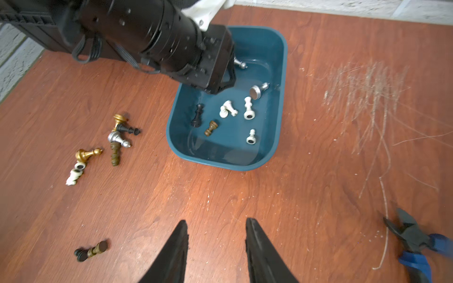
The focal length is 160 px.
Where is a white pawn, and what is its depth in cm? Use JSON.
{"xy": [249, 115], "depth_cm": 29.1}
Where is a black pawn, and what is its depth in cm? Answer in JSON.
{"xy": [195, 123], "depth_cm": 29.7}
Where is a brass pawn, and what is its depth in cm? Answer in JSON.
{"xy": [82, 155], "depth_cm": 30.6}
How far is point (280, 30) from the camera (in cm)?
36.2
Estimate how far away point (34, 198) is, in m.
0.31
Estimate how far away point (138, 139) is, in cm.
31.9
